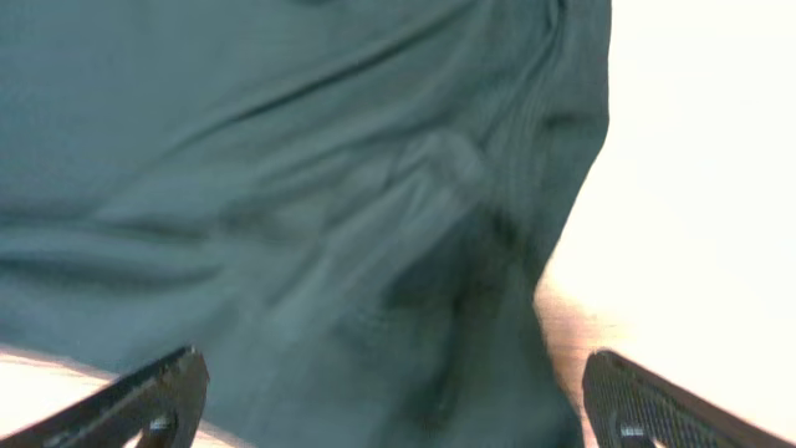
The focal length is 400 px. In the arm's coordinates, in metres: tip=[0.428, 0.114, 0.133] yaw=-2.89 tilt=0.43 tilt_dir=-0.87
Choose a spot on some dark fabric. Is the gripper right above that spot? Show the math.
Dark fabric: at (294, 166)
Where the gripper would land: (441, 275)
Offset right in the image ≈ -0.090 m
Offset up in the image ≈ 0.061 m
Image right, in the arm's axes = (cos(yaw), sin(yaw)) = (cos(-2.89), sin(-2.89)) = (-0.969, -0.249)
Image up, in the arm's axes = (-sin(yaw), cos(yaw)) = (0.249, -0.969)
Move = offset right * image right + offset up * image up = -0.090 * (-0.969, -0.249) + 0.061 * (0.249, -0.969) = (0.102, -0.037) m
Goal = tip + move = (0.428, 0.114) + (0.102, -0.037) = (0.530, 0.077) m
Distance to move = sqrt(0.102^2 + (-0.037)^2) = 0.109 m
Lined up (within 0.02 m)? 0.109 >= 0.02, so no
